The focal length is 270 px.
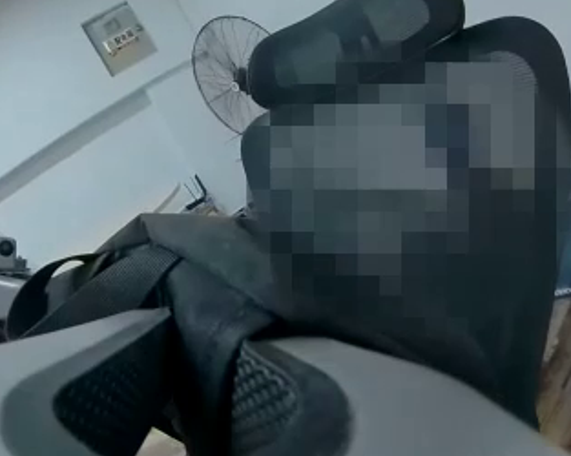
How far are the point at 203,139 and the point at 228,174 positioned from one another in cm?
40.2

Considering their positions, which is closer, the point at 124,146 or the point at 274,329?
the point at 274,329

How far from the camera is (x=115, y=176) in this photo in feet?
6.446

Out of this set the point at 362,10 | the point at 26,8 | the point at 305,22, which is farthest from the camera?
the point at 26,8

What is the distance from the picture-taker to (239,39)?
49.60 inches

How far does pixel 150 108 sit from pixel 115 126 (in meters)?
0.344

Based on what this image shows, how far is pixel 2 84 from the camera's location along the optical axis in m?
1.190

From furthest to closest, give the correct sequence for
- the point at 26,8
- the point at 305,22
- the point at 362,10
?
1. the point at 26,8
2. the point at 305,22
3. the point at 362,10

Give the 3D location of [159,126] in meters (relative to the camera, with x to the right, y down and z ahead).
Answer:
(-1.039, -0.860, 2.053)

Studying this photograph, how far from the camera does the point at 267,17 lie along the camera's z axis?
1.385 m

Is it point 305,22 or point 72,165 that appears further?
point 72,165

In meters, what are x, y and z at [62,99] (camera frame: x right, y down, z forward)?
(-1.704, -0.999, 1.517)

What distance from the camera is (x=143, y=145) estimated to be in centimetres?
202.2

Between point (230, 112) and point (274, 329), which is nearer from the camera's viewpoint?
point (274, 329)

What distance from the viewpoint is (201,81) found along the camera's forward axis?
1593 millimetres

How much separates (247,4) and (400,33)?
1.604 metres

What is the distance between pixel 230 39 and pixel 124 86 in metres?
1.137

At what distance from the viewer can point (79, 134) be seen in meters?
1.711

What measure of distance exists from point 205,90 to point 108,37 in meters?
1.080

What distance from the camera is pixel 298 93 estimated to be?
456 millimetres

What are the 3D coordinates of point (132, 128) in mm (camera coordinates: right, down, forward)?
(-1249, -825, 1938)

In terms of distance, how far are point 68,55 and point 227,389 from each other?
2.558 m

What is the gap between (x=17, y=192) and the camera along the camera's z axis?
1542 millimetres
